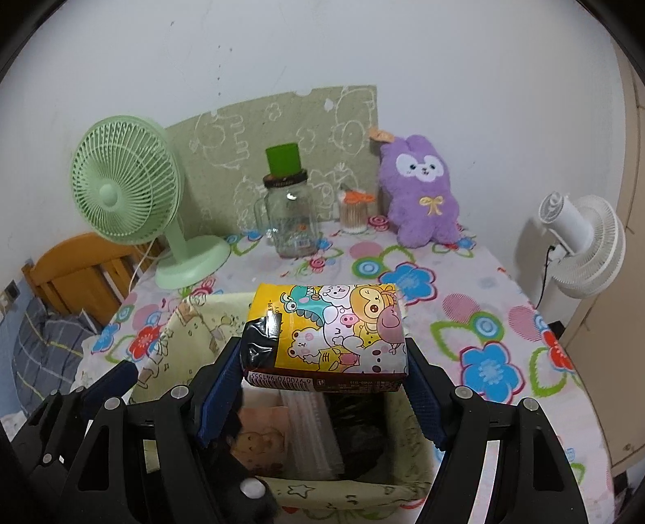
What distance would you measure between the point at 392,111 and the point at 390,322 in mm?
463

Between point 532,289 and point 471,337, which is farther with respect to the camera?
point 532,289

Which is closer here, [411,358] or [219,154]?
[411,358]

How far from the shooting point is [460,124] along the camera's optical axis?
0.419m

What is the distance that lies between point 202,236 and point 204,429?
1.691ft

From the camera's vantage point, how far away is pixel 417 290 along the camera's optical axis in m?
0.320

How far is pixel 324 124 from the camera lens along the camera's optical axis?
17.03 inches

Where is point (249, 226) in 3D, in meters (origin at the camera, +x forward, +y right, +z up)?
(0.546, -0.164, 0.080)

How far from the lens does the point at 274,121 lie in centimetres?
42.6

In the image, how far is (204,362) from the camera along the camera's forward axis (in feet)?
0.686

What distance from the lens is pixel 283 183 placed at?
357 millimetres

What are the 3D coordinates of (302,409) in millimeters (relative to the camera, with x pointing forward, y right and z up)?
(136, -13, -91)

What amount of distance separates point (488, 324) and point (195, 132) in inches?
23.61

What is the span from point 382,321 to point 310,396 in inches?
2.99

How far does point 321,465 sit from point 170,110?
605 mm

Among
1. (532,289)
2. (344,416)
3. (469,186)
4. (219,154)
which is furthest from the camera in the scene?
(532,289)

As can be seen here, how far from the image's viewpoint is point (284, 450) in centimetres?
12.4

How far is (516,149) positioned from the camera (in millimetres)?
434

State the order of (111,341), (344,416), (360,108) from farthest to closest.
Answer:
(360,108), (111,341), (344,416)

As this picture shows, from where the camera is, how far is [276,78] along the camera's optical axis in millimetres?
376

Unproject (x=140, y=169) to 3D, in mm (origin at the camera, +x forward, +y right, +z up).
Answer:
(250, -237, 126)

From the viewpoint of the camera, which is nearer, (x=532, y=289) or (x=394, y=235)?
(x=394, y=235)

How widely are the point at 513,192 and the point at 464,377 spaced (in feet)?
1.809
